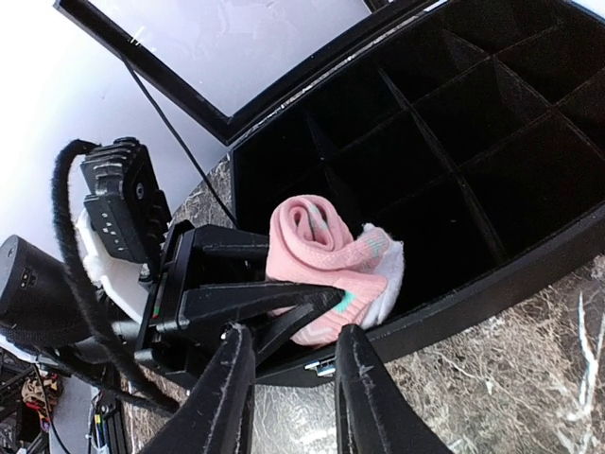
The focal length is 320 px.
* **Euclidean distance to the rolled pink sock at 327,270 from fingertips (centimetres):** 6.8
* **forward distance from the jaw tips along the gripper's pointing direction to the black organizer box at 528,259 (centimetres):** 4.6
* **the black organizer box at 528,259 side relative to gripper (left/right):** right
